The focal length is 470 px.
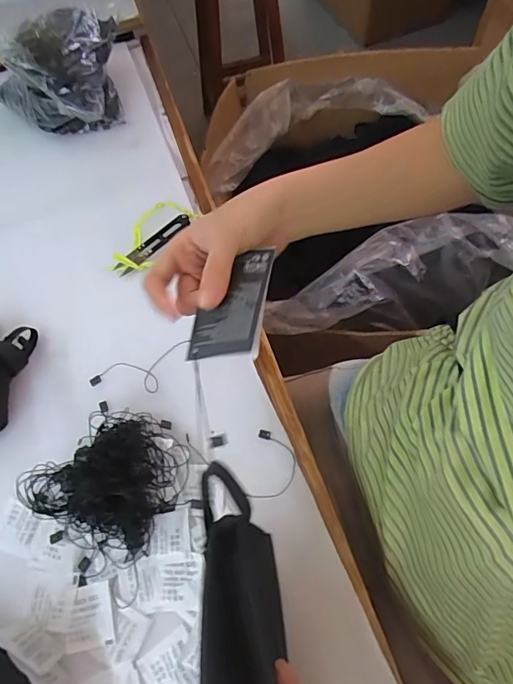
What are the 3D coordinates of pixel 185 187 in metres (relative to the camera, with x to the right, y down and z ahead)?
(-0.090, -0.197, 0.582)

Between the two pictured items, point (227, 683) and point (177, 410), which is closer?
point (227, 683)

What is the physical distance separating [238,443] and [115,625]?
6.42 inches

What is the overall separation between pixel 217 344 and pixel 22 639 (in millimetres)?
259

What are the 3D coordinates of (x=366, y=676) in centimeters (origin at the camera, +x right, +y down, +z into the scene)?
(7.6, 23.4, 35.1)

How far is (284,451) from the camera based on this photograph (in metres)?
0.418

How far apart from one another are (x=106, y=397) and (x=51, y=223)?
28.1cm

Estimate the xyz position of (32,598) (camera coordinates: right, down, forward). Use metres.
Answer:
(-0.177, 0.201, 0.377)

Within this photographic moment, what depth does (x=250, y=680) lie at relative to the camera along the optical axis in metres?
0.291

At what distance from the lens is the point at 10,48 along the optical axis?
0.528 m

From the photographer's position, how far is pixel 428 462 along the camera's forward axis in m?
0.360

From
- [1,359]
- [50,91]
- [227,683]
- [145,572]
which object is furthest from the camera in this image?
[50,91]

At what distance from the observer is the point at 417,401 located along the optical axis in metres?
0.389

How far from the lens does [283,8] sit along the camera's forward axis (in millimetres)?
2121

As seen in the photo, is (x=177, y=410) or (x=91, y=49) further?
(x=91, y=49)

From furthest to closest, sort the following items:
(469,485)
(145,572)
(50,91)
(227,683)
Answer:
(50,91) > (145,572) > (469,485) > (227,683)

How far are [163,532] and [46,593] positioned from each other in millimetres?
102

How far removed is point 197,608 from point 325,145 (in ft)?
3.345

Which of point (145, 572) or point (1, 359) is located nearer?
point (145, 572)

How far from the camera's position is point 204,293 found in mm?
305

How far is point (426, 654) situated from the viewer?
0.407 metres

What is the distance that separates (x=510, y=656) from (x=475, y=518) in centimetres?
10.5

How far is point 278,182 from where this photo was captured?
36.2 cm
